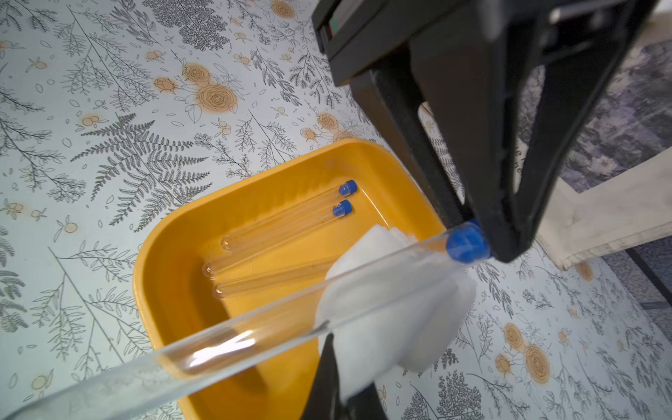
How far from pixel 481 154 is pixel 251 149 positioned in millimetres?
269

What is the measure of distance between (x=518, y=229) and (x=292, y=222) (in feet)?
0.688

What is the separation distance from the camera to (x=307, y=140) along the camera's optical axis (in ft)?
1.025

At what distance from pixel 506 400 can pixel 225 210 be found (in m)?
0.353

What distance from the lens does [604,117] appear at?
0.274 meters

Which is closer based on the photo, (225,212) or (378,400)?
(378,400)

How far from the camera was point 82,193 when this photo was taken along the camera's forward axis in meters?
0.212

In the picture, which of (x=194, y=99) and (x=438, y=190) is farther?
(x=194, y=99)

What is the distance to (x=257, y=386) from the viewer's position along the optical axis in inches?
7.72

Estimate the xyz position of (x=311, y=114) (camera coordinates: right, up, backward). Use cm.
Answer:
(-3.9, 12.7, -33.1)

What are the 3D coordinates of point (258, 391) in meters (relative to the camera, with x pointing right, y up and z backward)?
(-0.067, -0.138, -0.194)

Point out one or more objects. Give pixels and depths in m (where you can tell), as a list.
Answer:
- white cloth [392, 301]
- yellow tray [160, 254]: 0.166 m

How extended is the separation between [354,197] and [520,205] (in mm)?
219

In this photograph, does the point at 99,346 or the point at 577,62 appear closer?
the point at 577,62

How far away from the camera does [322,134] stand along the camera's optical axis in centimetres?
32.4

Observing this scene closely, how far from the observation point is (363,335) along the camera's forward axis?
0.083m

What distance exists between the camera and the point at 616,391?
0.316 metres

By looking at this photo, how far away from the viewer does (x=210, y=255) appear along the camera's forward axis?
0.221m
